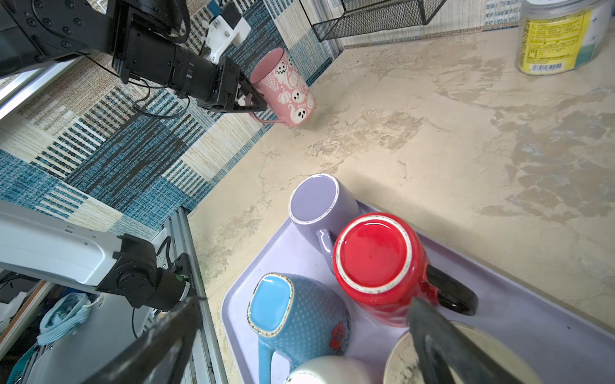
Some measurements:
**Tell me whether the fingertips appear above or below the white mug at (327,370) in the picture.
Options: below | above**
above

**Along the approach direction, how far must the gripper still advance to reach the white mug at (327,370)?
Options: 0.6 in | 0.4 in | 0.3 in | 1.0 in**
1.0 in

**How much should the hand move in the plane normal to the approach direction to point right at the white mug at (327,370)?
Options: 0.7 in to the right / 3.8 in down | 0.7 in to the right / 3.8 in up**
0.7 in to the right / 3.8 in down

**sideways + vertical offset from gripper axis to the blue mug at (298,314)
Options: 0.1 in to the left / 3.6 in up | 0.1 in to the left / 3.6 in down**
0.1 in to the left / 3.6 in down

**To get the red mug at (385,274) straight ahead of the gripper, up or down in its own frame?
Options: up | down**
down

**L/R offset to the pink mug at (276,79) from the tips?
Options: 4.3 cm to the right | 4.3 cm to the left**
4.3 cm to the left

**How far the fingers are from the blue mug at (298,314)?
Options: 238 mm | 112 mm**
112 mm

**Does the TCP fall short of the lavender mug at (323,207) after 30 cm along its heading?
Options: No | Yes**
No

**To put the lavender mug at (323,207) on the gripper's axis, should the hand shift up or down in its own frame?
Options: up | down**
down

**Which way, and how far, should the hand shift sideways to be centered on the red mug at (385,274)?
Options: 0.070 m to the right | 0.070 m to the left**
0.070 m to the right

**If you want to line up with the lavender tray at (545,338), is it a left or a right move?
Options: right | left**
right

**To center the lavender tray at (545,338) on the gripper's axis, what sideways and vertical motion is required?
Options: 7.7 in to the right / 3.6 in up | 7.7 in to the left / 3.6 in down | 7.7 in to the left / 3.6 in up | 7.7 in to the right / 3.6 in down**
7.7 in to the right / 3.6 in down

